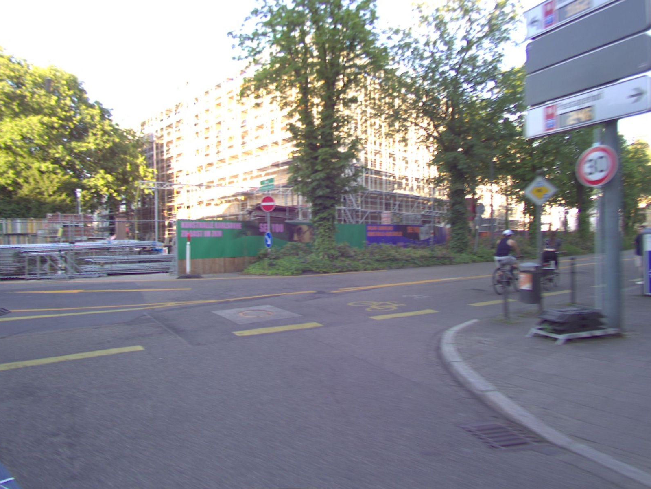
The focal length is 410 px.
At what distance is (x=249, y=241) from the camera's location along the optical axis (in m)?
16.8

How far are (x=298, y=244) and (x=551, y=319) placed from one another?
1083 centimetres

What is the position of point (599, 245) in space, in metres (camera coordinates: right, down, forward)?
(22.57, 0.13, 35.41)

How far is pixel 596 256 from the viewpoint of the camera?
98.9 feet

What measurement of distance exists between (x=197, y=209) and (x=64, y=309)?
43.0 meters

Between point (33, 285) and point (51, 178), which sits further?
point (51, 178)

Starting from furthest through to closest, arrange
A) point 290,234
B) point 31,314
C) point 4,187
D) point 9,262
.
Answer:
1. point 4,187
2. point 290,234
3. point 9,262
4. point 31,314

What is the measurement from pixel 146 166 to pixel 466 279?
4551 centimetres

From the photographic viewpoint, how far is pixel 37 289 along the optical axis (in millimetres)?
10855

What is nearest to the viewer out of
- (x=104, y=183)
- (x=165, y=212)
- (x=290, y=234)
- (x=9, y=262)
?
(x=9, y=262)

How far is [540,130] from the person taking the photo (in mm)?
7236

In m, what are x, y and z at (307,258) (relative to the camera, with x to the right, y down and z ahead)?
(-0.70, 0.50, 15.37)

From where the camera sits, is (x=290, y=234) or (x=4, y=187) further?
(x=4, y=187)

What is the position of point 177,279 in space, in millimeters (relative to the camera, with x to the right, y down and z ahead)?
(-5040, 1169, 13502)

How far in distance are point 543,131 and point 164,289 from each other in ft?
31.0

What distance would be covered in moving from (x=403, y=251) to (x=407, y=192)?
29.5m

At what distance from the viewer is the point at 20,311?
7535mm

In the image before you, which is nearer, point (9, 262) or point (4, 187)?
point (9, 262)

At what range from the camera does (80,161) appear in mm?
40342

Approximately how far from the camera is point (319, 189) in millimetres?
15301

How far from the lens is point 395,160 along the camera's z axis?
4593 cm

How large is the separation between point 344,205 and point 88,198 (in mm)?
32805

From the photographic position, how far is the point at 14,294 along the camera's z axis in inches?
389
